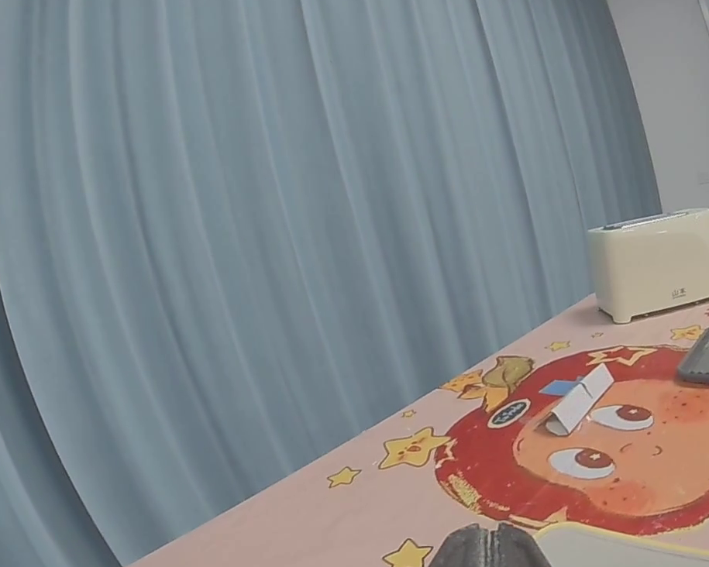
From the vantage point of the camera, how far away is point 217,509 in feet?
2.797

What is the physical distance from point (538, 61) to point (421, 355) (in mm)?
1430

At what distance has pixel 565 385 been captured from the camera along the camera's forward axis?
42.7 cm

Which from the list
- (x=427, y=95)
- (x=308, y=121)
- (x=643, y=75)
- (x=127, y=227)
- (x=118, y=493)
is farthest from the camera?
(x=643, y=75)

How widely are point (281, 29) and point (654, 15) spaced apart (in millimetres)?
2501

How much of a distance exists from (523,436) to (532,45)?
6.074 ft

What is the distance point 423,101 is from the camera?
4.131 ft

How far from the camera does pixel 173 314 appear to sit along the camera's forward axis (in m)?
0.909

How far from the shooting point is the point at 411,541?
10.55 inches

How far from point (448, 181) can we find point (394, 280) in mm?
385

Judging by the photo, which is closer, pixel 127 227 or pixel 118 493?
pixel 118 493

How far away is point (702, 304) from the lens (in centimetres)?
50.0

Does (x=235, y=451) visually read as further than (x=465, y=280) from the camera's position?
No

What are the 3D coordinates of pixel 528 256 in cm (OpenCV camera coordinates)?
(65.8, -11.6, 144.9)

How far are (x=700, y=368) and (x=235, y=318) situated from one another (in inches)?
34.93

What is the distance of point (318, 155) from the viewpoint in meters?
1.067

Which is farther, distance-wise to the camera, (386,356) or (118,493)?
(386,356)

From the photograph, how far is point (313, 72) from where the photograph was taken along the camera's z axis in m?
1.070

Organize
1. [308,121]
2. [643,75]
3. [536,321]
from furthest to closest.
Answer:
1. [643,75]
2. [536,321]
3. [308,121]

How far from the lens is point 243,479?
92.6cm

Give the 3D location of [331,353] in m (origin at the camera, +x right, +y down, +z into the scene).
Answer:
(-0.062, 0.177, 1.037)

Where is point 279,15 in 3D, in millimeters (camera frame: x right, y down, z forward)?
(-241, -728, 1035)

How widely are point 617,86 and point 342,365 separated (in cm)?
237.5
